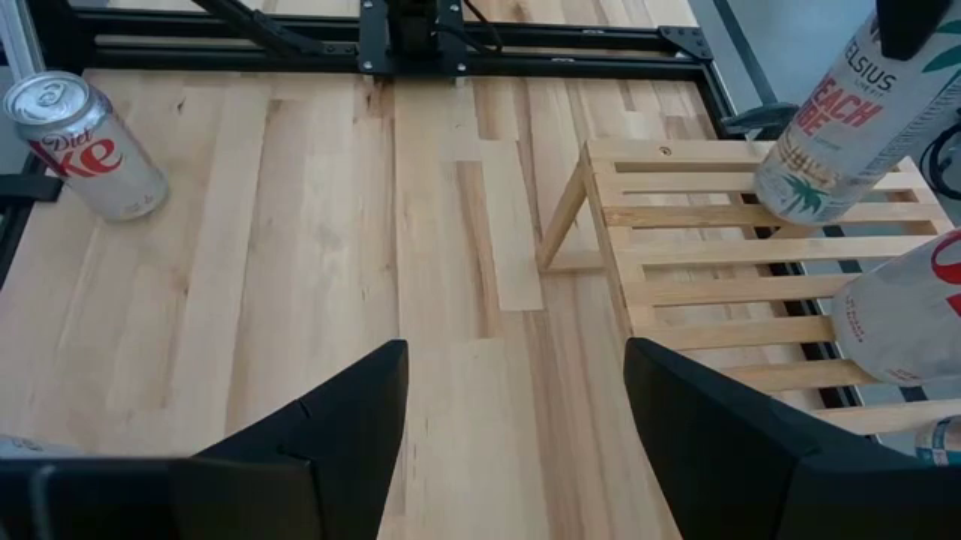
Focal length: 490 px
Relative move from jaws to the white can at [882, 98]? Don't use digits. eighteen centimetres to the right, five centimetres up, fifteen centimetres forward
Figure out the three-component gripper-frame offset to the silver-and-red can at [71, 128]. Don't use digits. thirty-one centimetres to the left, three centimetres up, twenty-eight centimetres forward
